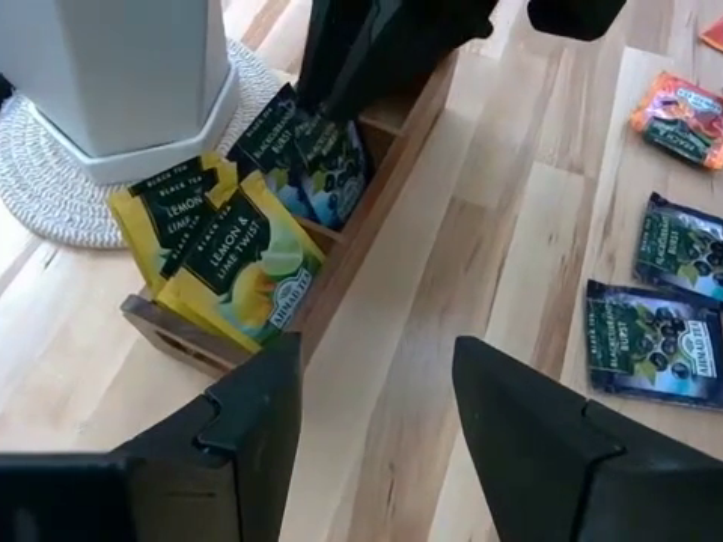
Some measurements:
> Camera's view: is leftward or rightward the way to push the dark blue blackcurrant tea sachet at (657, 344) so it ends up touching the yellow sachet at (241, 280)?
leftward
> Suppose a caption reads 'the dark blue blackcurrant tea sachet at (657, 344) appears on the right side of the yellow sachet at (241, 280)'. Is the caption correct?
yes
